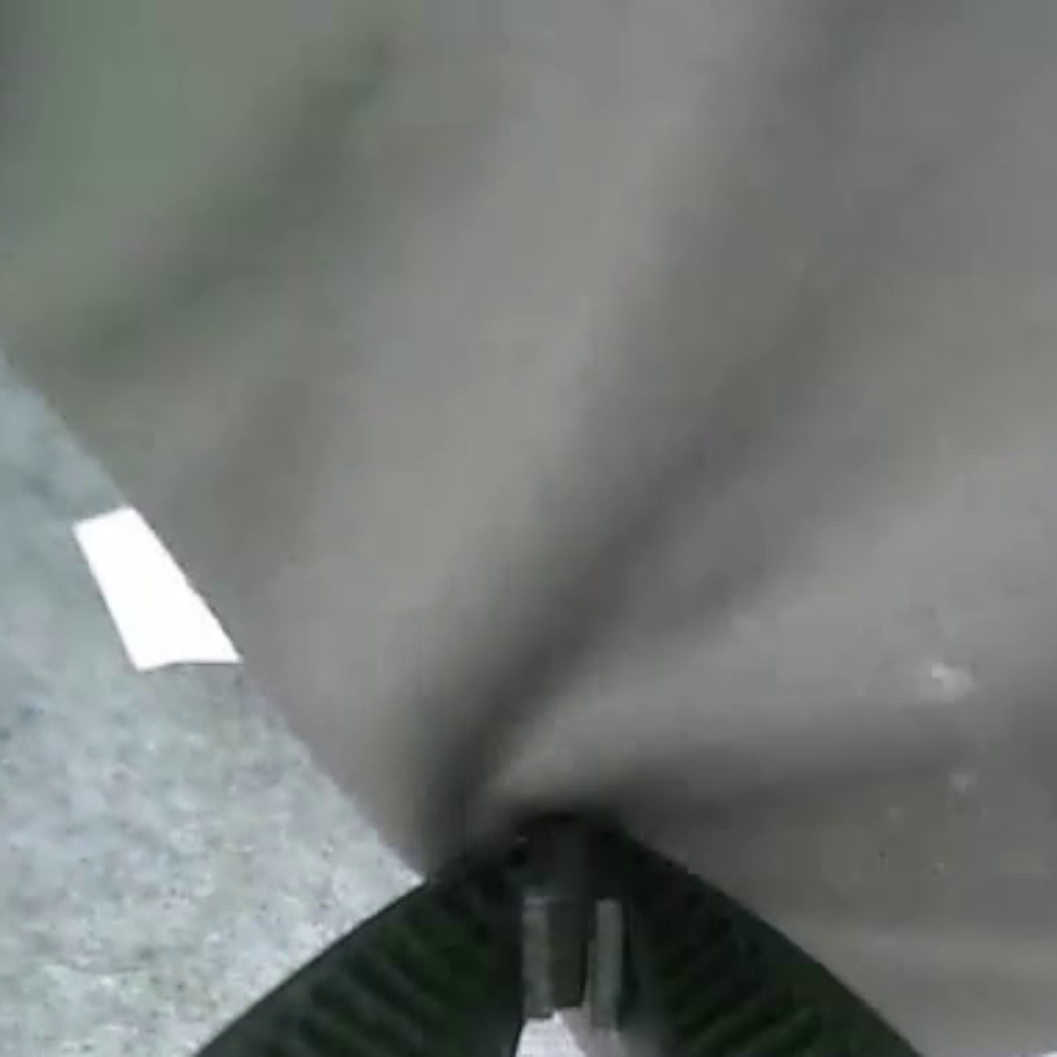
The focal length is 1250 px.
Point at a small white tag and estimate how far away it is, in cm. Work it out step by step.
Position in the image: (156, 589)
Opposite edges: (110, 512), (186, 663)
Apparent size = sqrt((186 - 110)**2 + (663 - 512)**2) = 169 px
Real size ~ 1.8 cm
Distance from the camera = focal length * real size / apparent size = 1250 * 1.8 / 169 = 13.3 cm
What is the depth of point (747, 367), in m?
0.110
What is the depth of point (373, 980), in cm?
10.4
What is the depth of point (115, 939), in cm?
15.4
